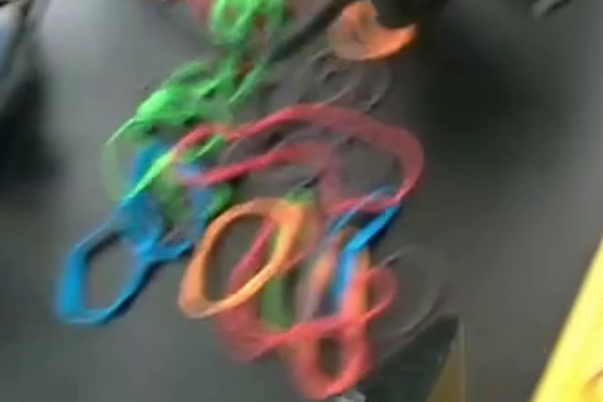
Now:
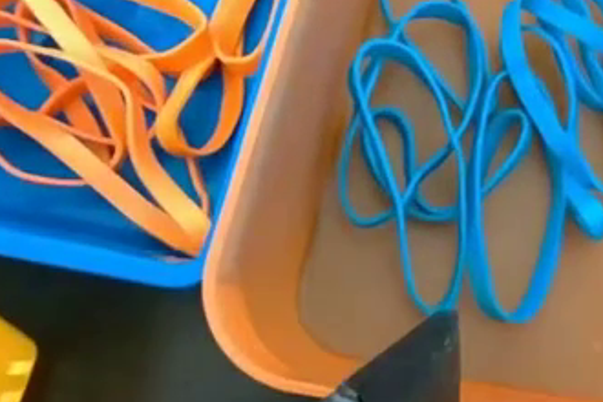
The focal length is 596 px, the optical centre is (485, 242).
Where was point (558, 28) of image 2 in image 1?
out of view
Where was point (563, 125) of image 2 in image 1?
out of view
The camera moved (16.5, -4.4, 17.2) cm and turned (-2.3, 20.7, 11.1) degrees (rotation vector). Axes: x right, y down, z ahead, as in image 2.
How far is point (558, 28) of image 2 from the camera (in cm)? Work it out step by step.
Same point in image 1: out of view, so can't triangulate
Depth by eye ≈ 19.0 cm
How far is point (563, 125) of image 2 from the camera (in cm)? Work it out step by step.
Same point in image 1: out of view, so can't triangulate
Depth by eye ≈ 19.1 cm
